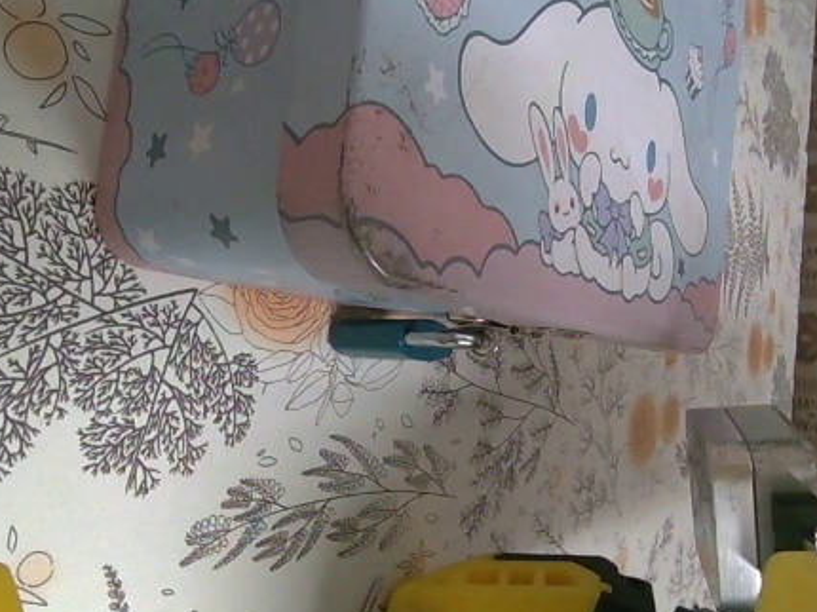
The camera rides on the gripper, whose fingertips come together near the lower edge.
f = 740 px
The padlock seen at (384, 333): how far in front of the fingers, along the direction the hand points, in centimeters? 10 centimeters
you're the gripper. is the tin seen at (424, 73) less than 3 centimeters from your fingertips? no
